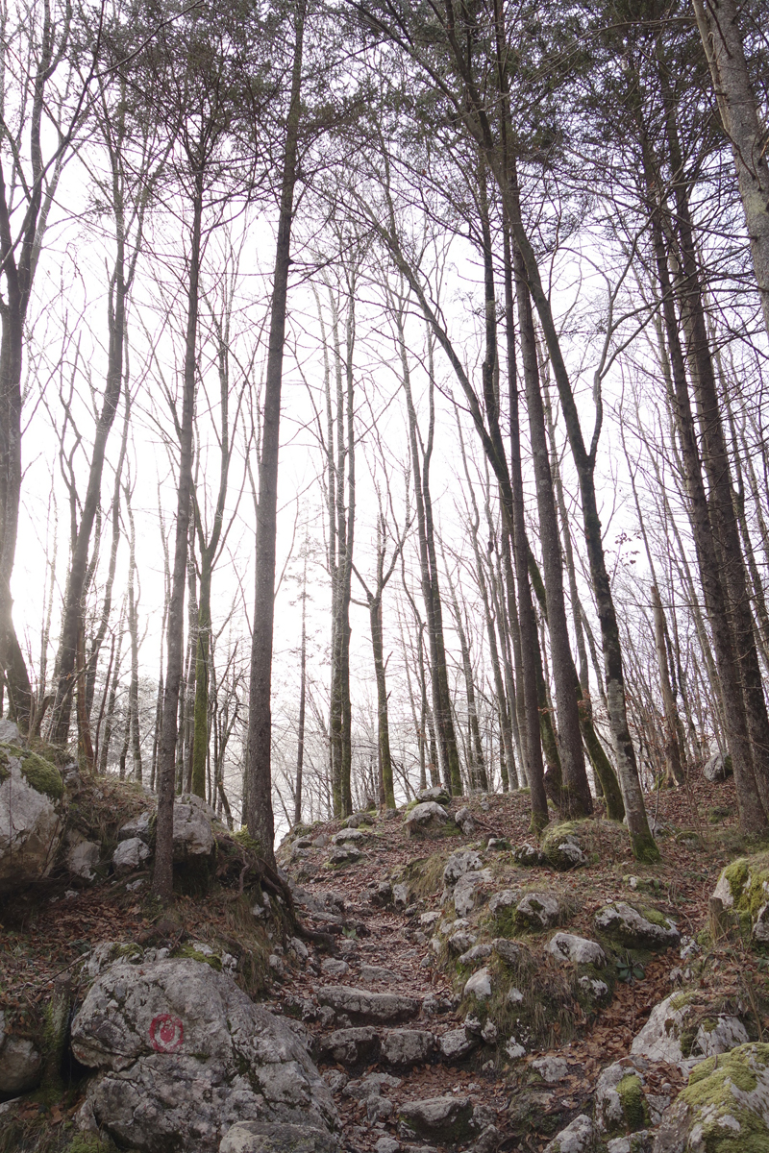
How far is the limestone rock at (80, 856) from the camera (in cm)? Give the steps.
Edge pixels: (77, 830), (77, 878)
Actual size ≈ 35.5 cm
Apparent size = 878 − 830 = 48 px
Focal length ≈ 610 px
Depth = focal length × actual size / apparent size = 610 × 35.5 / 48 = 451.1 cm
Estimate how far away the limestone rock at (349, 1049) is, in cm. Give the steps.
Edge pixels: (320, 1049), (380, 1043)
Actual size ≈ 39.0 cm
Apparent size = √((380 − 320)² + (1049 − 1043)²) = 60 px
Depth = focal length × actual size / apparent size = 610 × 39.0 / 60 = 396.5 cm
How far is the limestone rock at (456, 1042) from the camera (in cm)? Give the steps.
Edge pixels: (442, 1057), (479, 1038)
Actual size ≈ 26.7 cm
Apparent size = √((479 − 442)² + (1057 − 1038)²) = 42 px
Depth = focal length × actual size / apparent size = 610 × 26.7 / 42 = 387.8 cm
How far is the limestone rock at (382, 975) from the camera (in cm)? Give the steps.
Edge pixels: (359, 973), (399, 975)
Actual size ≈ 32.5 cm
Apparent size = √((399 − 359)² + (975 − 973)²) = 40 px
Depth = focal length × actual size / apparent size = 610 × 32.5 / 40 = 495.6 cm
